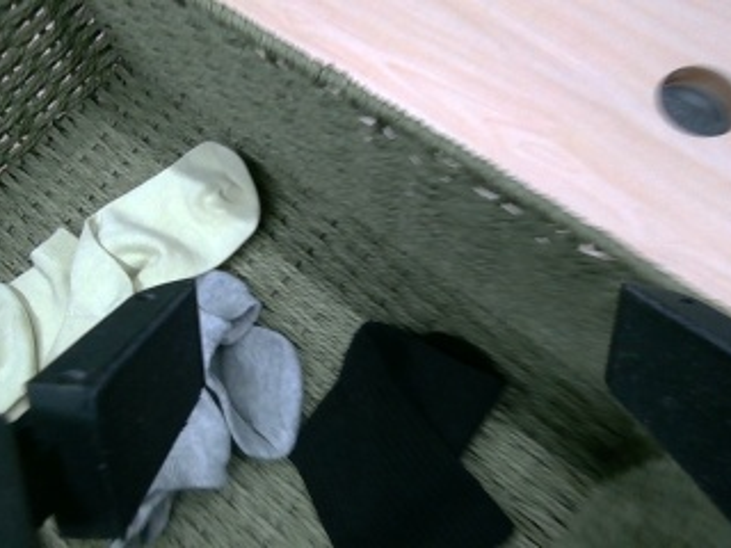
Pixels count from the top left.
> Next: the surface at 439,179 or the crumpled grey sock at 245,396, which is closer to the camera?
The surface at 439,179.
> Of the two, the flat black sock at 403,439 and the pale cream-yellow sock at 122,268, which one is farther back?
The pale cream-yellow sock.
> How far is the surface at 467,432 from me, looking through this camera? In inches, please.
About 8.9 inches.
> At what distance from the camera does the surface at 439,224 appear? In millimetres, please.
About 215 millimetres.
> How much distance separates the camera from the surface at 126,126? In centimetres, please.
About 31.0 centimetres.
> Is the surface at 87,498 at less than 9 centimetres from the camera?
Yes.
